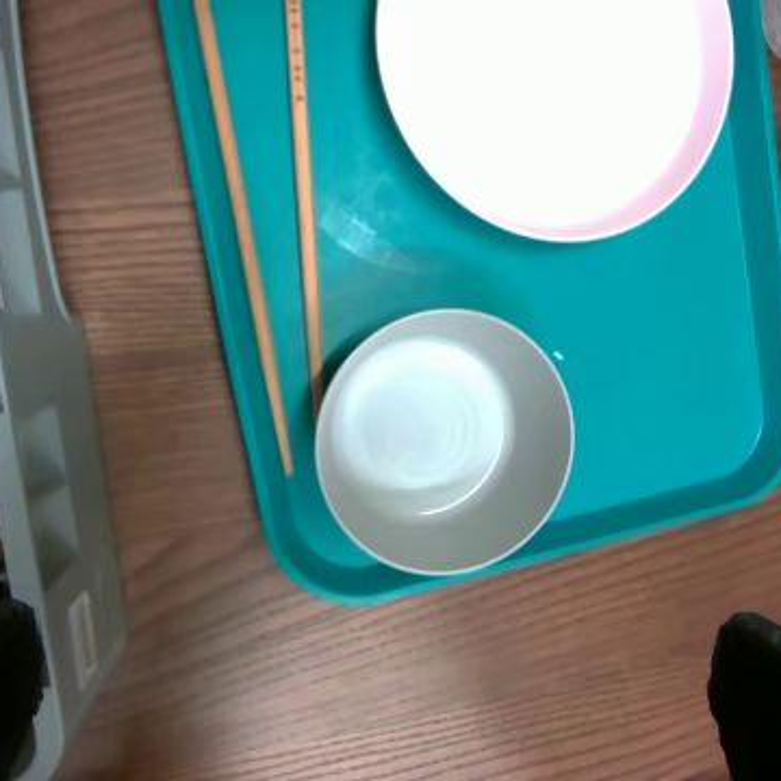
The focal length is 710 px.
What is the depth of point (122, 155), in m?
0.324
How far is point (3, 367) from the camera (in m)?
0.229
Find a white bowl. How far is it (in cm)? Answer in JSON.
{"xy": [558, 96], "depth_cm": 35.6}
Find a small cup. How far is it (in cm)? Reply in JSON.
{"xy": [447, 421], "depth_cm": 35.9}
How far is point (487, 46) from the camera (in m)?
0.346
